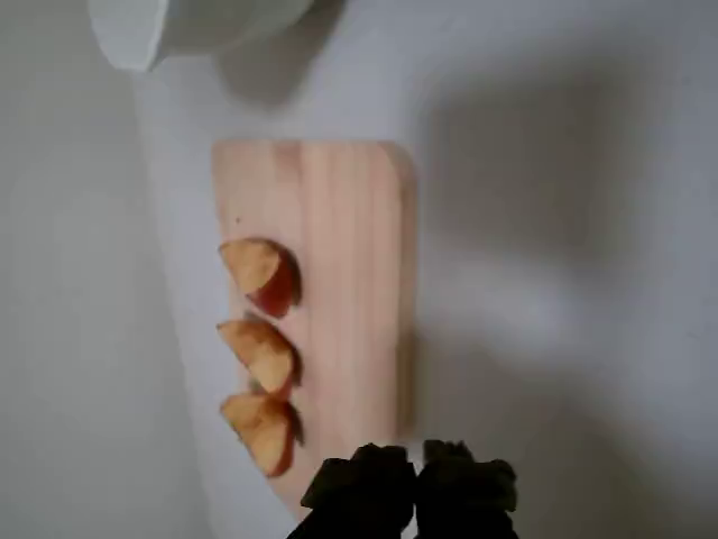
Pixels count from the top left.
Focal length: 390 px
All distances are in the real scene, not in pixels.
Going straight from pixel column 213, row 392 to pixel column 665, row 179 covers 44 centimeters.
The photo places pixel column 213, row 392 at a depth of 45 centimeters.
The z-distance from the camera to pixel column 665, row 179 is 9 centimeters.
The range offset of pixel column 169, row 439 beyond pixel column 674, row 270 is 48 centimeters.
The camera is separated from pixel column 137, row 518 by 56 centimeters.
From the lens, pixel column 93, row 494 is about 52 centimeters away.
From the lens, pixel column 344, row 90 is about 15 centimeters away.
